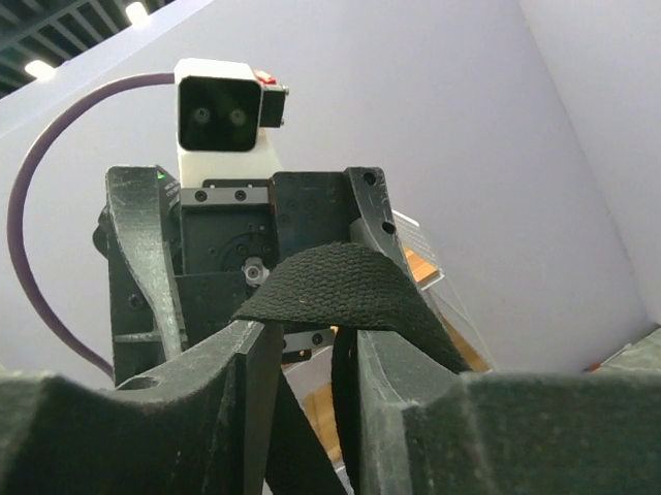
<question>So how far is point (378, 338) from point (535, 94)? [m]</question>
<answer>~0.770 m</answer>
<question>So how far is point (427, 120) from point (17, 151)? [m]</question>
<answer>~0.640 m</answer>
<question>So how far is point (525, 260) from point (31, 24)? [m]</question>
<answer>~3.569 m</answer>
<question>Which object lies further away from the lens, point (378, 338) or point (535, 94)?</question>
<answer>point (535, 94)</answer>
